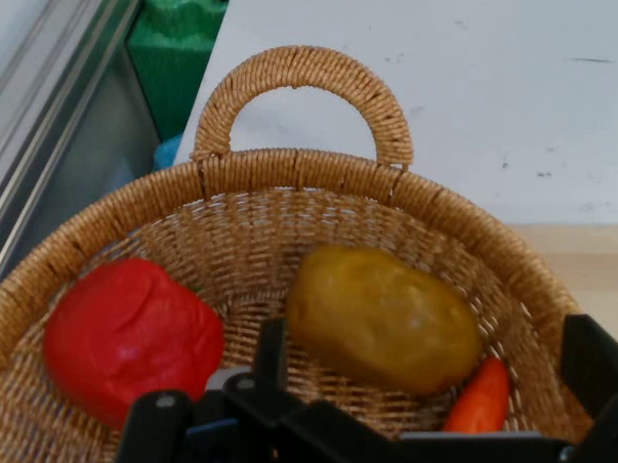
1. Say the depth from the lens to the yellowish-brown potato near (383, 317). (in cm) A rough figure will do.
The depth is 27 centimetres.
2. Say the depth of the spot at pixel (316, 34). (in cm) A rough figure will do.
The depth is 51 centimetres.
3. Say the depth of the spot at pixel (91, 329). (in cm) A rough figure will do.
The depth is 26 centimetres.
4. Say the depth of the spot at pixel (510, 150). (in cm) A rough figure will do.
The depth is 43 centimetres.
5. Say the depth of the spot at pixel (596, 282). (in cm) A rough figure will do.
The depth is 35 centimetres.
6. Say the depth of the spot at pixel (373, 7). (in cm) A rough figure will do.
The depth is 52 centimetres.
